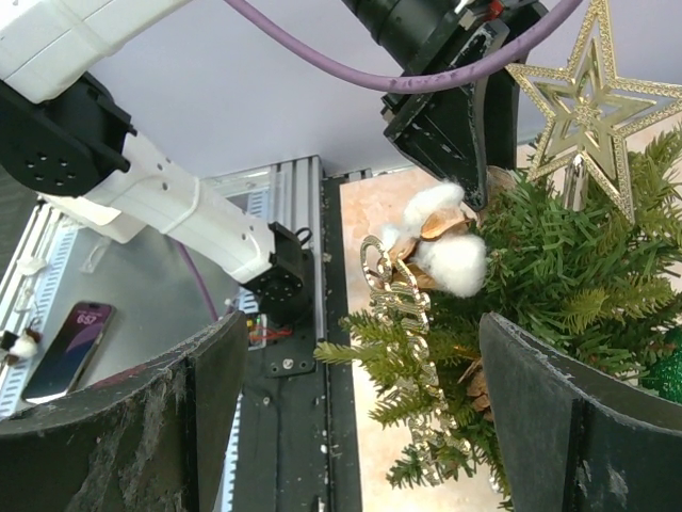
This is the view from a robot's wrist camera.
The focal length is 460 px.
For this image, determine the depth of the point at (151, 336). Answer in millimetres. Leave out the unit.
708
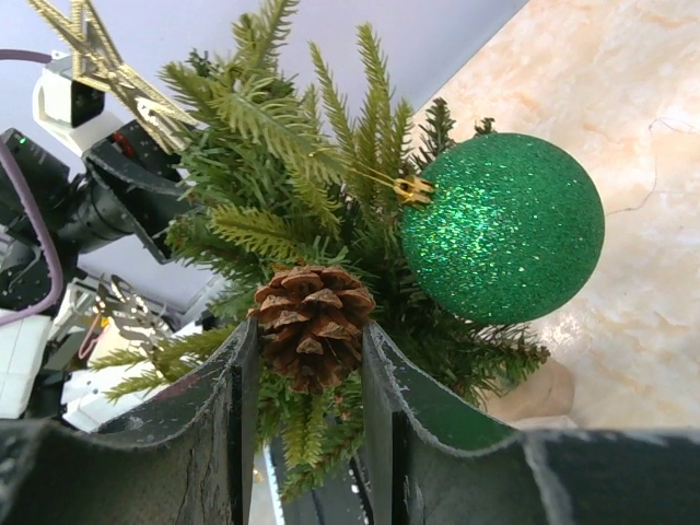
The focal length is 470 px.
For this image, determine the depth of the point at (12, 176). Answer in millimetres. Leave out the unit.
355
